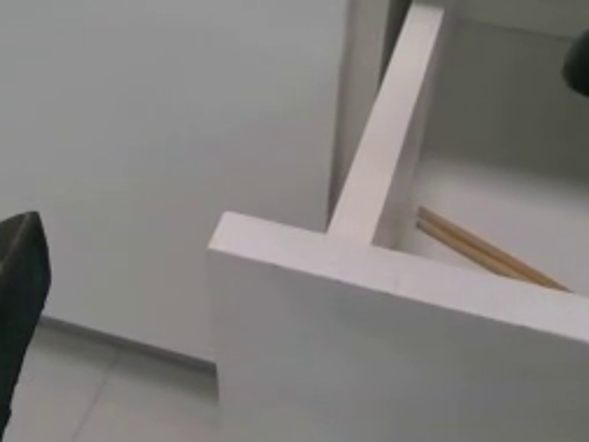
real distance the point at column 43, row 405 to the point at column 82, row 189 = 390 millimetres
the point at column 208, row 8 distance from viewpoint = 448 millimetres
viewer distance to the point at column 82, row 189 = 598 millimetres
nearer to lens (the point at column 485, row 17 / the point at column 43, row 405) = the point at column 485, row 17
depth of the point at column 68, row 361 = 909 millimetres
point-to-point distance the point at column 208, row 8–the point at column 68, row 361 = 592 millimetres
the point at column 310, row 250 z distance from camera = 233 millimetres
